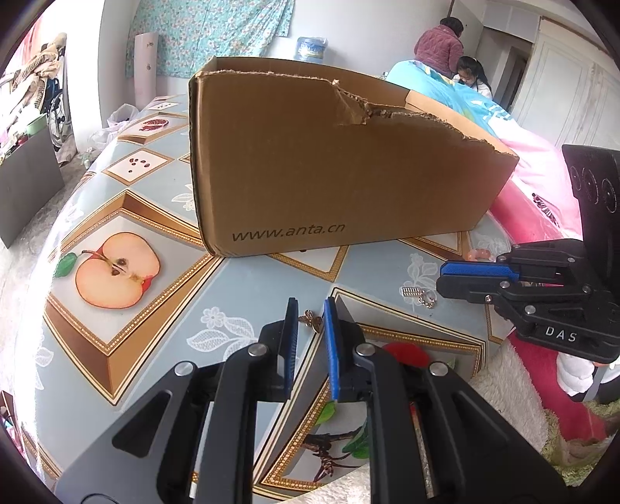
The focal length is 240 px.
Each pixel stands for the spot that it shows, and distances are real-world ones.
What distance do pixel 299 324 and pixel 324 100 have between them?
0.385 ft

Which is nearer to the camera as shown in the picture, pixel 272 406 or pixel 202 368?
pixel 202 368

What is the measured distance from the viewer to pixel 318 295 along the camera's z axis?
0.148 metres

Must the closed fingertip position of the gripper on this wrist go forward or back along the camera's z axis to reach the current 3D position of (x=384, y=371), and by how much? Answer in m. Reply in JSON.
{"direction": "back", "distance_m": 0.064}

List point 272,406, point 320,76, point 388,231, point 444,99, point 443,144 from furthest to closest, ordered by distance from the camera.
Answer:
1. point 444,99
2. point 320,76
3. point 388,231
4. point 443,144
5. point 272,406

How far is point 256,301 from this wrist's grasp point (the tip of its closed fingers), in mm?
33

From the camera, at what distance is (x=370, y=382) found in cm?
6.7

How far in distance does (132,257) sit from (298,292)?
12.0 centimetres

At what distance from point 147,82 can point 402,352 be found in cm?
210.6

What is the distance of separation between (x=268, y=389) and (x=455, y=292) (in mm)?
134

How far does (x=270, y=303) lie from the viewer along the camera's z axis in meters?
0.137

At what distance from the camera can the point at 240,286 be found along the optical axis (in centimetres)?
14.1

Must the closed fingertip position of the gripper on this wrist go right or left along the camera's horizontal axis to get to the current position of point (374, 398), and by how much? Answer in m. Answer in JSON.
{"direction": "right", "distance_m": 0.018}

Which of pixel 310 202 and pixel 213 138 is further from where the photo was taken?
pixel 310 202

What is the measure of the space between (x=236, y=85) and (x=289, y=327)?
0.100 m

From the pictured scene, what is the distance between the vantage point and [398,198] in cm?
15.8

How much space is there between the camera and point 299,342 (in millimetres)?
124

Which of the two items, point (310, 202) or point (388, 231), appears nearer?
point (310, 202)

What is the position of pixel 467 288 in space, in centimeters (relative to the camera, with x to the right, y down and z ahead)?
(10.0, 2.7, 12.8)

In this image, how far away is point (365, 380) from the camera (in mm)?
68

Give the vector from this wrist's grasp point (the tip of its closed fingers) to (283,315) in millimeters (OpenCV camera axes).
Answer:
(-16, 5, 3)

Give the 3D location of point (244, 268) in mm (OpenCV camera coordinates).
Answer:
(-44, 14, 150)

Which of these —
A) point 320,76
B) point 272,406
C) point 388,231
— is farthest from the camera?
point 320,76

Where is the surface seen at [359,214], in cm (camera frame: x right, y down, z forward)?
(3.2, -2.2, 15.9)

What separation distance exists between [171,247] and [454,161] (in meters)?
0.213

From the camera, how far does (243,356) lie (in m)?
0.073

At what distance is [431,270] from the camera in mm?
186
